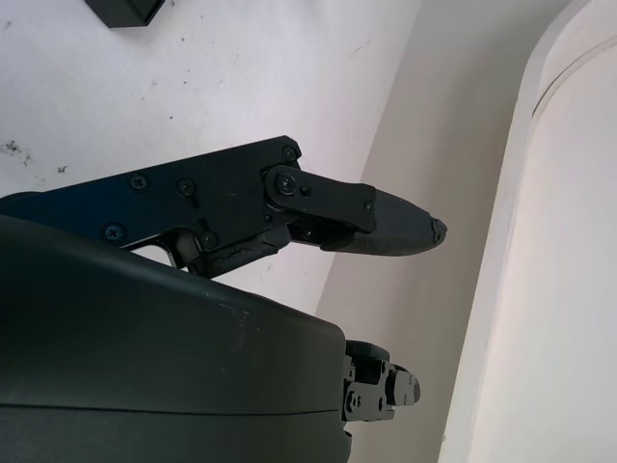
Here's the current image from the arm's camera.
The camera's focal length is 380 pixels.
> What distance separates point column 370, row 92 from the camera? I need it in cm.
Somewhere near 68.9 cm.
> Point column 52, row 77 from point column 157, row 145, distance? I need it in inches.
Best guess: 3.4 in.
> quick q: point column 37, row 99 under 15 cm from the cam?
No
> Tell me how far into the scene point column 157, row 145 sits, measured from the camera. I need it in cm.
Roughly 29.9 cm from the viewpoint.
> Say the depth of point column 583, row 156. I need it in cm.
It's about 87.6 cm away.
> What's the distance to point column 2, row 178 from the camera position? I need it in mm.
It's 210 mm away.
